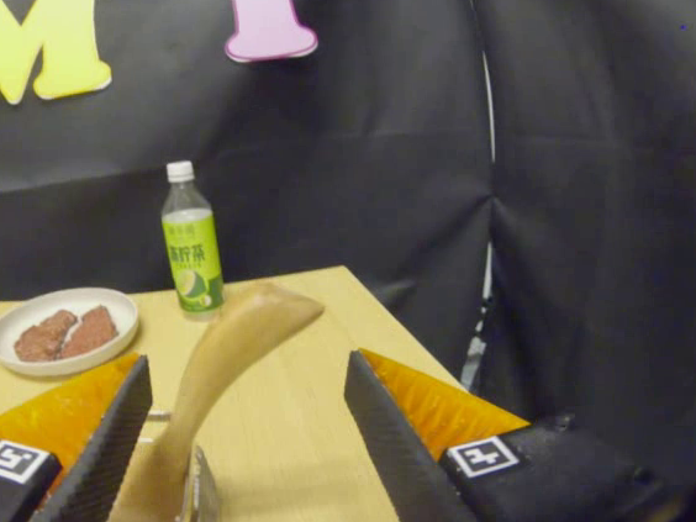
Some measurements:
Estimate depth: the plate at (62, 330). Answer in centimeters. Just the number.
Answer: 37.8
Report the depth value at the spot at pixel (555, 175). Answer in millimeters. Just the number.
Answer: 650
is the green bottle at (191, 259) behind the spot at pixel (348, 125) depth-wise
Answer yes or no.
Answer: No.
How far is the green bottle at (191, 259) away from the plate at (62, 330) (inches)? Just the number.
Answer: 7.5
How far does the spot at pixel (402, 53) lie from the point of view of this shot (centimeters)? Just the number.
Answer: 66.3
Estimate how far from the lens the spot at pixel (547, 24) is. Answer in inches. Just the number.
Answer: 20.7
